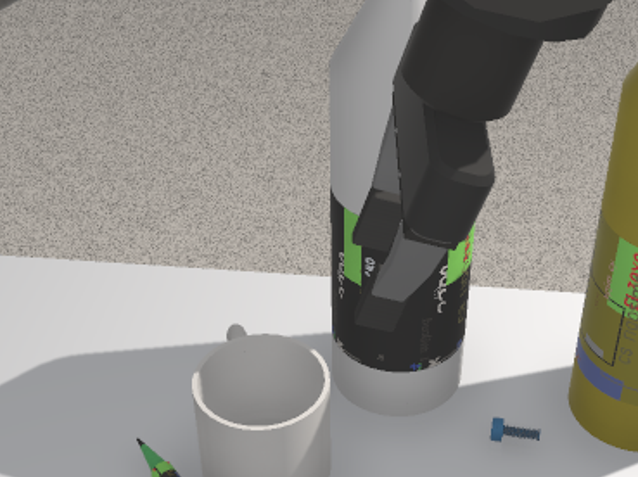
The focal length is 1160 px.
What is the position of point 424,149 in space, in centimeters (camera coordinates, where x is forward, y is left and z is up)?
(47.0, -4.3, 3.6)

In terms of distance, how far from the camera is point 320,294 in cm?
84.9

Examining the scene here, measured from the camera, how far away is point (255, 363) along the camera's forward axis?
71.4 cm

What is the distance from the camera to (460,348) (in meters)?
0.746

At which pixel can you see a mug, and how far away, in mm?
(258, 398), 732 mm

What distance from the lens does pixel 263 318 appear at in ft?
2.718

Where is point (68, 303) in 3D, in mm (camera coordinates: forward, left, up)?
(846, 183, -47)

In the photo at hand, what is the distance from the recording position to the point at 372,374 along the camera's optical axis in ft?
2.400

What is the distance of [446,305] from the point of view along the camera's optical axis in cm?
70.3

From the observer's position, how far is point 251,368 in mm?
716

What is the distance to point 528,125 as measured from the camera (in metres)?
2.601
